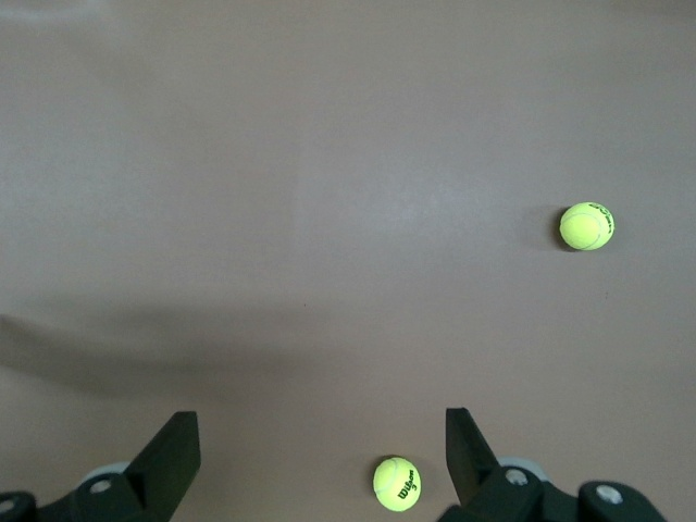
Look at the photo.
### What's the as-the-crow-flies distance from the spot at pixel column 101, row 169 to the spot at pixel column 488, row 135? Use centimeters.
I get 56.8 cm.

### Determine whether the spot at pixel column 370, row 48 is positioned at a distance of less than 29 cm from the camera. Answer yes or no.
No

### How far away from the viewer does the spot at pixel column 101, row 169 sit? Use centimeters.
Close to 61.4 cm.

